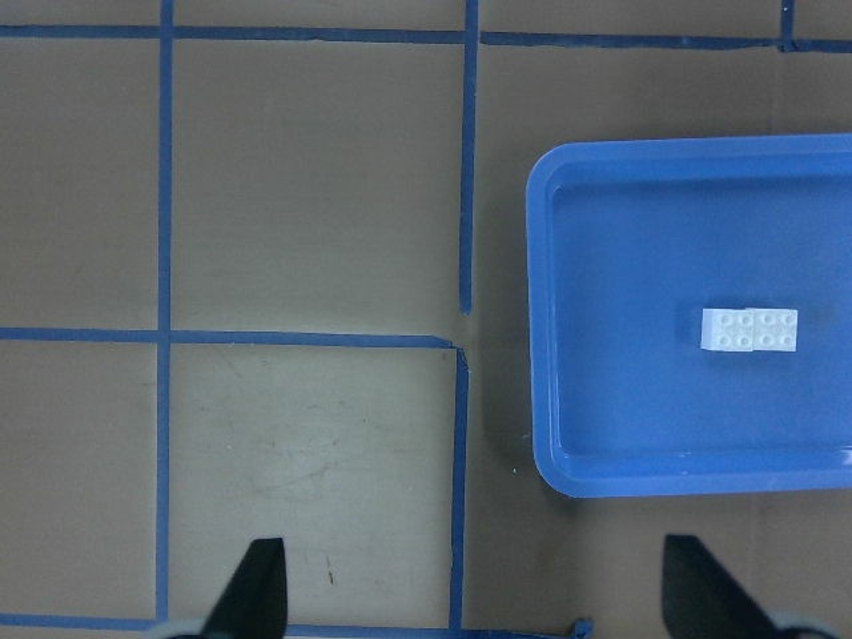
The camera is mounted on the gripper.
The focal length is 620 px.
(1) how far left or right do the fingers have to go to be in line with the block near [776, 325]
I need it in mm. Roughly is fine.
Solution: 250 mm right
